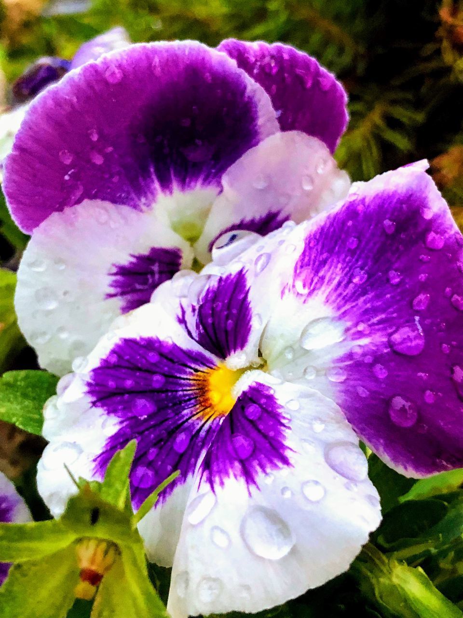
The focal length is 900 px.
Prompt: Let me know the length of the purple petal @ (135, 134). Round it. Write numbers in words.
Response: three centimetres

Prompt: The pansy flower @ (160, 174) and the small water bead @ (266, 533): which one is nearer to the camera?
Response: the small water bead

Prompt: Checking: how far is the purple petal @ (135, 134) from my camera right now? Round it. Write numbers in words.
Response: eleven centimetres

